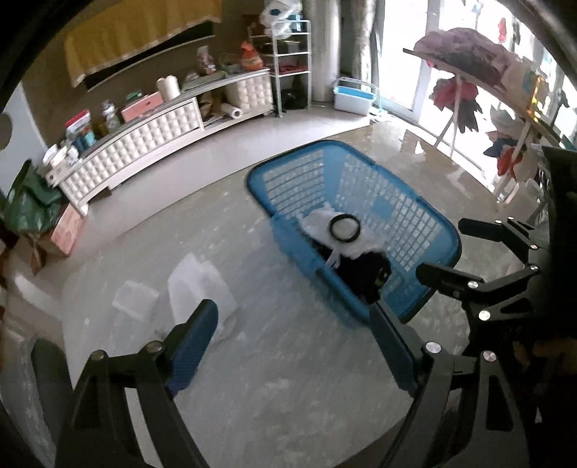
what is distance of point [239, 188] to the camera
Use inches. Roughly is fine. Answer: 18 in.
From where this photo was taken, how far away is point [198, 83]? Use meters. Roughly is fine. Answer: 1.07 m.
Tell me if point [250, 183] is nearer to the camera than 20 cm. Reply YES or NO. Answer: NO.
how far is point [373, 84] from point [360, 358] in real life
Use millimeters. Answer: 2106 mm.
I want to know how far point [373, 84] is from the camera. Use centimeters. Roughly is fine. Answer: 151 cm.
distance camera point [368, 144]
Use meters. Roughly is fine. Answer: 0.54 m.
